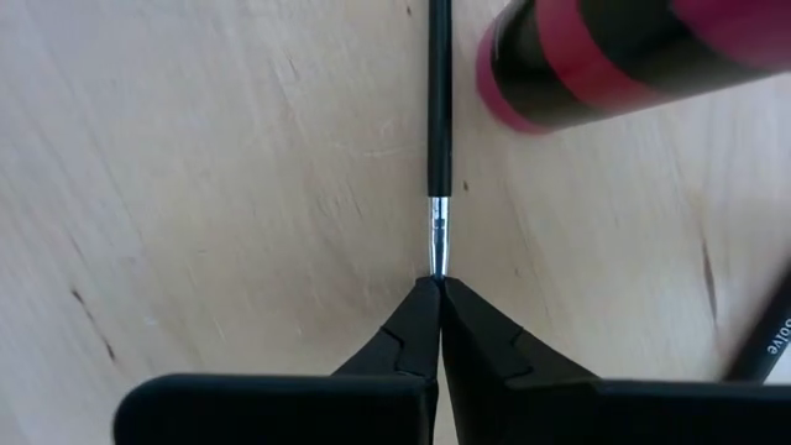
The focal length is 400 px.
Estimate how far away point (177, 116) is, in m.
0.08
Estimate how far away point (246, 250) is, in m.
0.09
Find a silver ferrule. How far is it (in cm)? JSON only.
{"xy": [440, 203], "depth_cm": 9.4}
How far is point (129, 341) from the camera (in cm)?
8.8
